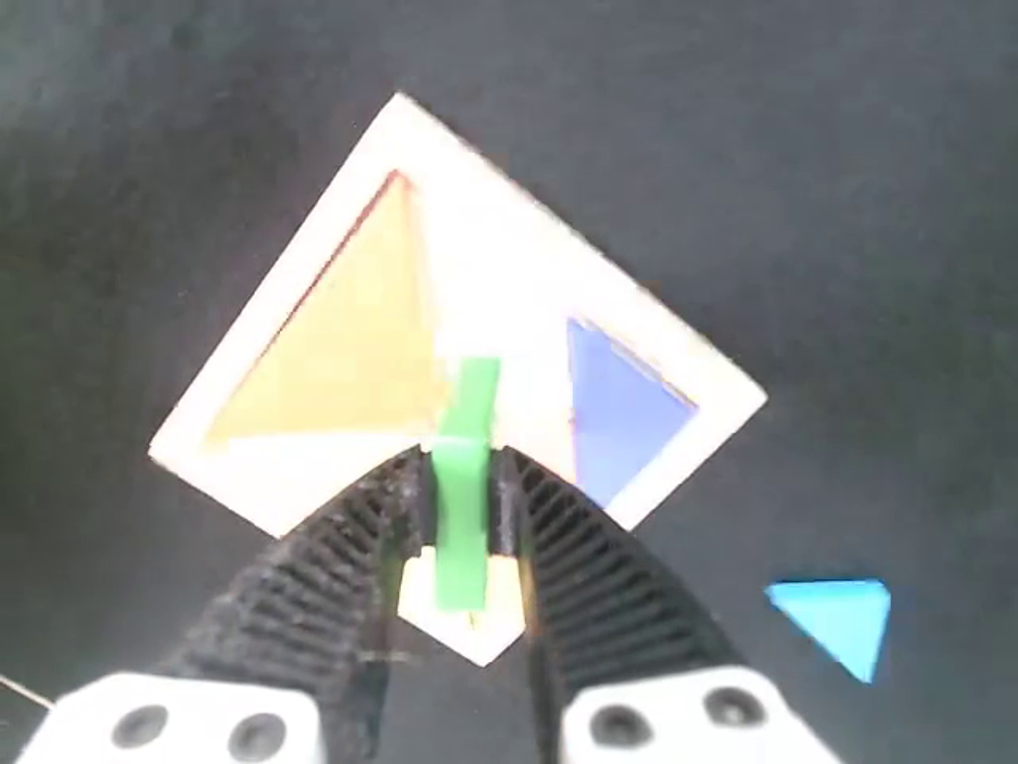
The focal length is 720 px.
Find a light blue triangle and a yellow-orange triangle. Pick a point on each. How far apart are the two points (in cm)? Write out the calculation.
Light blue triangle: at (835, 618), depth ≈ 22.5 cm
Yellow-orange triangle: at (341, 343), depth ≈ 19.5 cm
Gap in the image plane ≈ 16.9 cm
Depth gap = 22.5 - 19.5 = 3.0 cm
Straight-line distance = √(gap in the image plane² + depth gap²) = √(16.9² + 3.0²) = 17.2 cm
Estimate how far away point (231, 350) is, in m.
0.20
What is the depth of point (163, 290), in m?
0.19
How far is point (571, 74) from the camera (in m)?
0.17
